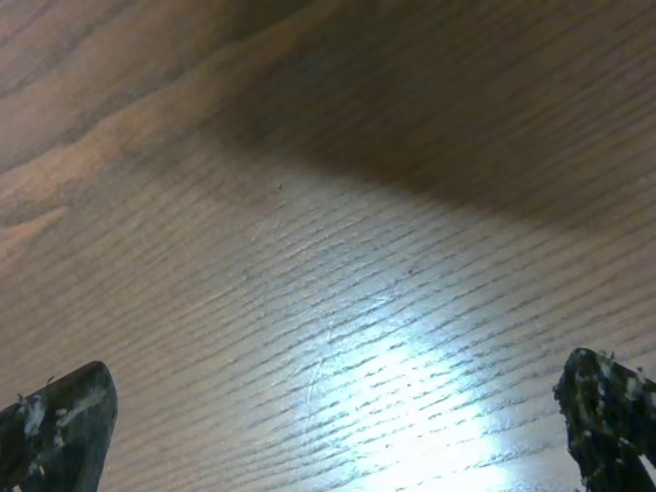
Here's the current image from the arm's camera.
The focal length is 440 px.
Point 194,461 is further than point 96,372 by how much? roughly 0.094 m
Work out how far point 99,447 is from the camera's viewpoint. roughly 0.089 m
When you look at this picture and think about how far things are from the camera, which would you say is nearer, point 107,55 or point 584,453? point 584,453
If I'm looking through this camera, how far away is point 528,112? roughly 0.139 m
What is the distance between point 99,447 and point 353,254, measured point to point? roughly 0.095 m
How far is point 353,254 from me, looking through this camera? roughly 0.156 m
